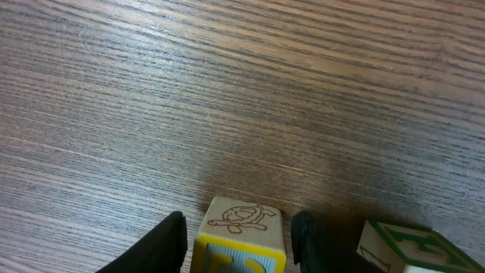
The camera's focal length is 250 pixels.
Straight-line distance, gripper fingertips to the cube at column 239, row 240 in centimeters? -> around 1.6 cm
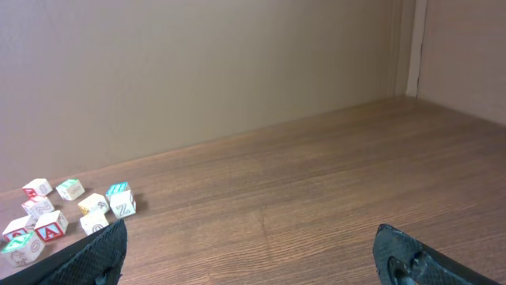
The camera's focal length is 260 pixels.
Straight-line distance, gripper fingertips to the pale cream wooden cube at column 93, row 222 in centimeters? -> around 37.7 cm
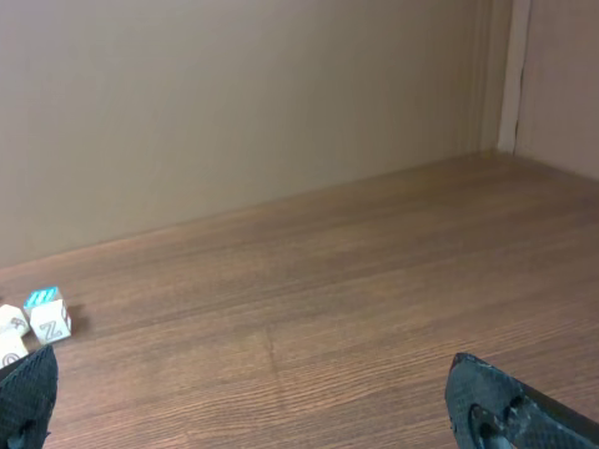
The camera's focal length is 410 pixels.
Straight-line distance, gripper fingertips to the pale cream wooden cube at column 4, row 349 in centimeters? -> around 37.7 cm
